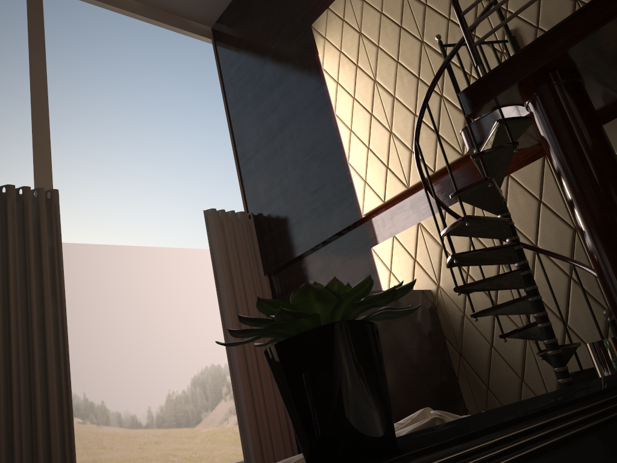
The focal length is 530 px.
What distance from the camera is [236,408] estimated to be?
563 centimetres

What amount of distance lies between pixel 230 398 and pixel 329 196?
2700mm

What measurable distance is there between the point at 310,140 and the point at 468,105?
293 cm

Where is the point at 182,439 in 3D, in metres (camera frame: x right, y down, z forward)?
(-1.36, 2.25, 5.77)

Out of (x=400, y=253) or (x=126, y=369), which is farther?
(x=126, y=369)

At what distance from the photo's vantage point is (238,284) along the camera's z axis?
6.22 m

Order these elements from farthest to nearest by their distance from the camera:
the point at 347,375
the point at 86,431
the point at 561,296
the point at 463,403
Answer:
the point at 86,431
the point at 463,403
the point at 561,296
the point at 347,375

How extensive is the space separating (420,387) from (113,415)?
10.6ft

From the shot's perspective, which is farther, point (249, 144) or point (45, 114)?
point (249, 144)

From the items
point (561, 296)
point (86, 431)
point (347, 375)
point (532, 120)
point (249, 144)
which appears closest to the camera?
point (347, 375)

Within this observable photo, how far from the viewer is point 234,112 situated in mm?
7176

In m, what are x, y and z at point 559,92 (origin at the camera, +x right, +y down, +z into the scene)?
(1.36, -0.75, 2.90)

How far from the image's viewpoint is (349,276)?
536 centimetres

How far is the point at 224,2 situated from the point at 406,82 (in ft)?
12.2

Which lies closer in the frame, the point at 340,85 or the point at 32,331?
the point at 32,331

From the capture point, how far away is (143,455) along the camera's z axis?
5456 millimetres

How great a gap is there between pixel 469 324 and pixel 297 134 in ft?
9.77

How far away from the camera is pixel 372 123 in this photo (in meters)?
5.21

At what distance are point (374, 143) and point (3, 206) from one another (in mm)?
3486

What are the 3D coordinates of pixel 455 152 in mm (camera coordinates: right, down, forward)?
(1228, -663, 4471)

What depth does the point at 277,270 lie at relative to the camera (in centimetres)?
634

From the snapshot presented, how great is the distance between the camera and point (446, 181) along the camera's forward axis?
4.63 metres

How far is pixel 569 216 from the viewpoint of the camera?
12.2ft
